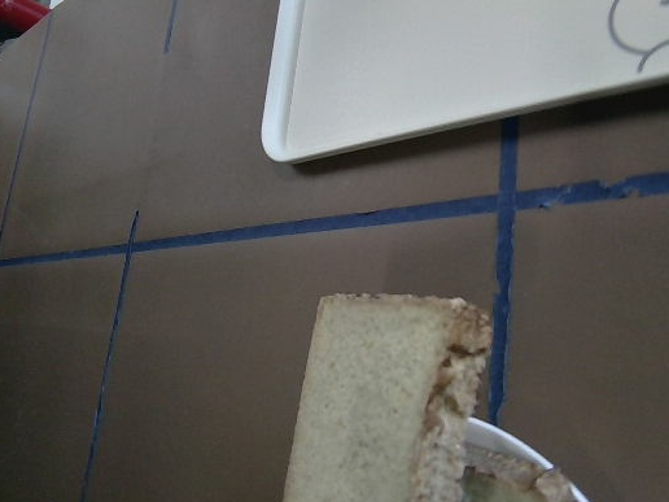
**The spot at (274, 68) is how far from the camera?
(A) 46.5 cm
(B) 225.1 cm
(C) 102.3 cm**
(A) 46.5 cm

**The spot at (143, 145) is how far from the camera?
(A) 8.5 cm
(B) 16.5 cm
(C) 32.2 cm
(D) 62.7 cm**
(D) 62.7 cm

**The spot at (280, 468) is how far from the camera?
(A) 6.3 cm
(B) 37.8 cm
(C) 20.8 cm
(D) 11.4 cm**
(B) 37.8 cm

**The spot at (575, 235) is how far from the camera?
(A) 17.9 cm
(B) 27.5 cm**
(B) 27.5 cm

**The spot at (21, 292) is how far from the camera?
(A) 40.2 cm
(B) 152.7 cm
(C) 78.4 cm**
(C) 78.4 cm

**The spot at (401, 22) is how far from the camera?
(A) 20.3 cm
(B) 38.9 cm**
(B) 38.9 cm

**What is the depth value of the spot at (178, 253)?
(A) 52.7 cm
(B) 33.1 cm**
(A) 52.7 cm

